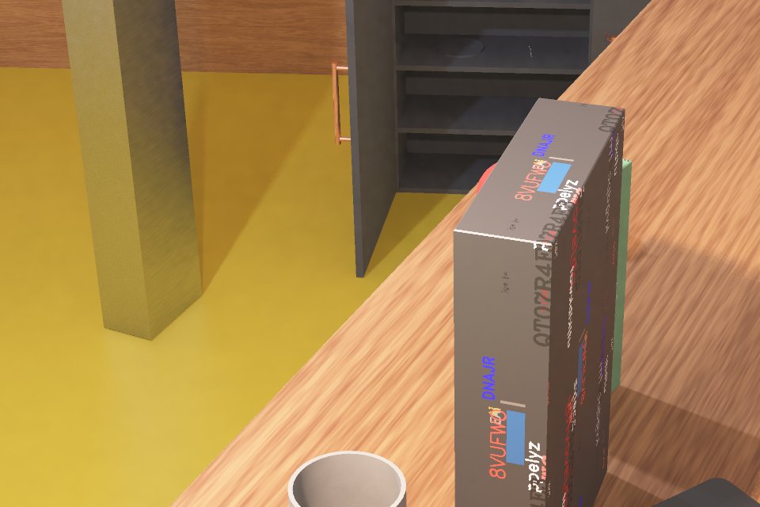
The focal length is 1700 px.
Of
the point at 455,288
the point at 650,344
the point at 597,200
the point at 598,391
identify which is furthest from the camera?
the point at 650,344

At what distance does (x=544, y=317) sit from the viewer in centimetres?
96.4

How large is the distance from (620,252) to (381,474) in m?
0.280

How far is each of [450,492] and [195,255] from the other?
189.9cm

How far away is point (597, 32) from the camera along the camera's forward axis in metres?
3.065

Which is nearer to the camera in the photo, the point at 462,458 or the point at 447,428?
the point at 462,458

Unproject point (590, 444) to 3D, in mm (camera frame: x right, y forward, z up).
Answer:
(142, 1150, -129)

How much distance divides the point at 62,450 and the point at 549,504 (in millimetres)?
1795

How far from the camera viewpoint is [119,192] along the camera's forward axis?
285.9 cm

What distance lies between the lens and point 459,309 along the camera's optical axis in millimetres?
982

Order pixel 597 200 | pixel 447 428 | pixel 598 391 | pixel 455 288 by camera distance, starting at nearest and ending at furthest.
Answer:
1. pixel 455 288
2. pixel 597 200
3. pixel 598 391
4. pixel 447 428

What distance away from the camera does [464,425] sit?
1.022 meters

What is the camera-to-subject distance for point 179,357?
9.670 ft

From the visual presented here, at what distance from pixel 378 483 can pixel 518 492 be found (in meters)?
0.107

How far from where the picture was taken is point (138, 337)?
3.006 meters

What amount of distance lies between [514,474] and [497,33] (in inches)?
97.13

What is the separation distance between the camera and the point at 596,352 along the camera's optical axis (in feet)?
3.677

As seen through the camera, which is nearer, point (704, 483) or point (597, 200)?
point (597, 200)

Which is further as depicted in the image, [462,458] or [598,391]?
[598,391]

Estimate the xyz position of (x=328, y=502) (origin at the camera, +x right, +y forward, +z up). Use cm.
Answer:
(-3.4, 111.0, -16.3)

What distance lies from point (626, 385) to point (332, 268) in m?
1.889

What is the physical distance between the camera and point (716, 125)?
1.719 m

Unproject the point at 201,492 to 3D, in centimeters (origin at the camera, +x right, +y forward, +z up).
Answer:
(-12.9, 122.6, -17.2)
